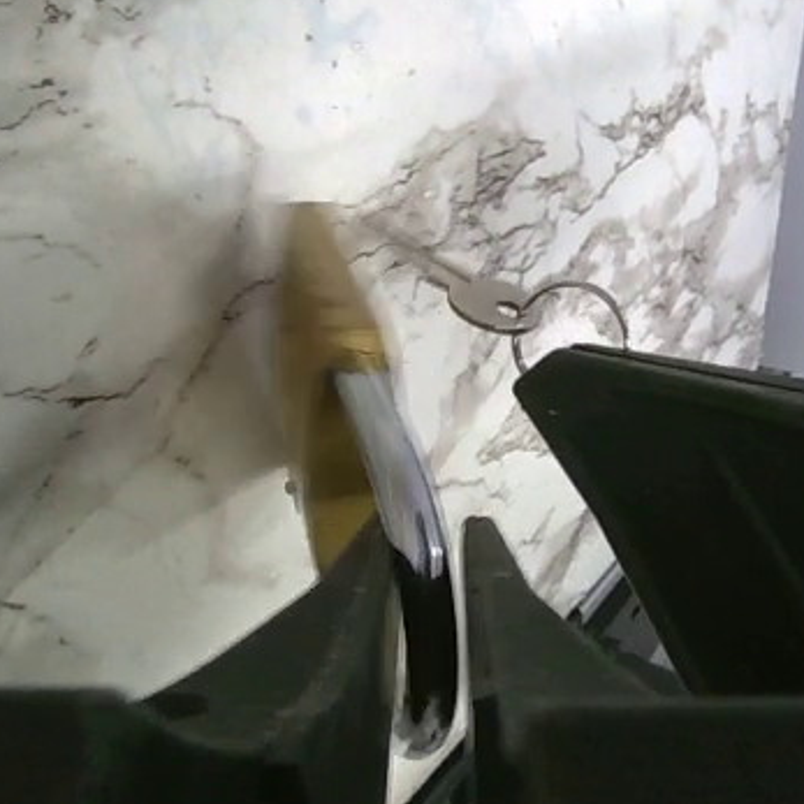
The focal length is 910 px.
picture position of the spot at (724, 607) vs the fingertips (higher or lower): Lower
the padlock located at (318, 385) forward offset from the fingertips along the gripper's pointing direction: 2.3 cm
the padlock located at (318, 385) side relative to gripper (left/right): Left
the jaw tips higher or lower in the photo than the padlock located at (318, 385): Lower
